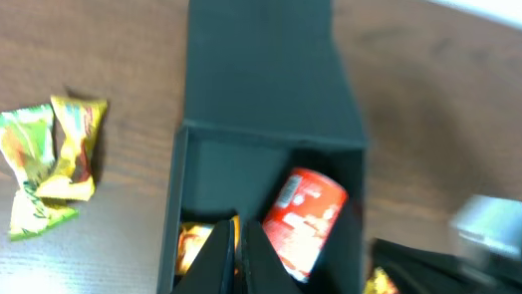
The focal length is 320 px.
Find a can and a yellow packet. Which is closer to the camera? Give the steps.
Can: pixel (308, 205), depth ≈ 33.3 cm
Yellow packet: pixel (69, 184), depth ≈ 30.2 cm
Depths: 30.2 < 33.3
Closer: yellow packet
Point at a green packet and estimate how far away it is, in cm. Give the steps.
Pixel: (22, 126)
Edges: (21, 108), (44, 230)
Apparent span = √((44 − 21)² + (230 − 108)²) = 124 px
Real span ≈ 12.4 cm
Depth = focal length × real span ÷ apparent span = 320 × 12.4 ÷ 124 = 32.0 cm
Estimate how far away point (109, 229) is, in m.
0.341
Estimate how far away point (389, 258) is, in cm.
26.0
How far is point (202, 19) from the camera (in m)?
0.388
